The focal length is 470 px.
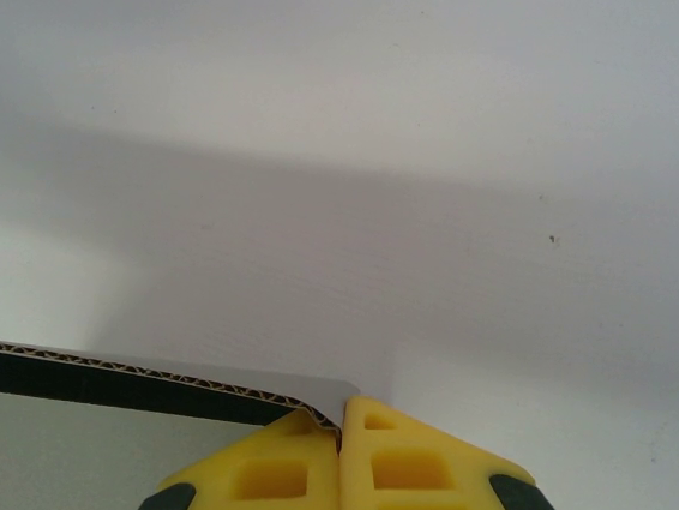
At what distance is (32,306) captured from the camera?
0.240 m

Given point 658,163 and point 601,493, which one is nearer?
point 601,493

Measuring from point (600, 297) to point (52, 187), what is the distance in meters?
0.286

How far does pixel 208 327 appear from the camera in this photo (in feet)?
0.735

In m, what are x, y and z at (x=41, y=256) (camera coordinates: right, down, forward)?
(-0.161, 0.001, 0.247)

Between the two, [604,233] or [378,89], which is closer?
[604,233]

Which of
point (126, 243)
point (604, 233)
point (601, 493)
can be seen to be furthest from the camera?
point (126, 243)

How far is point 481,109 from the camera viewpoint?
23.6 centimetres

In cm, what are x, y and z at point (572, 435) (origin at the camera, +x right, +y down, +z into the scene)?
(9.4, 7.3, 19.1)

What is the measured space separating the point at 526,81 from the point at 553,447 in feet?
0.563

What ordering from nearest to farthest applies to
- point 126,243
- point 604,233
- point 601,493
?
point 601,493 → point 604,233 → point 126,243

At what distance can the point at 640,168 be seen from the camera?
0.217m

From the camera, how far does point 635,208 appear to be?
21.2 cm

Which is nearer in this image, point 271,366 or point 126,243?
point 271,366

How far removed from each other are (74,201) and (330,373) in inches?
6.71

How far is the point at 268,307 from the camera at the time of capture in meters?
0.222

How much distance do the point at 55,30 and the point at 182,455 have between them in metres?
0.272

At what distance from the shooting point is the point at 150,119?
26.2cm

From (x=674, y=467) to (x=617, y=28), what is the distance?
204 mm

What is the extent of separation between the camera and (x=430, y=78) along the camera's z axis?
9.61 inches

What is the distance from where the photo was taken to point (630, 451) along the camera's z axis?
0.614 ft

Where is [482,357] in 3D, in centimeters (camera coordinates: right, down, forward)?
(6.2, 4.4, 20.4)

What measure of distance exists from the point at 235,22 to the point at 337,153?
0.359 ft
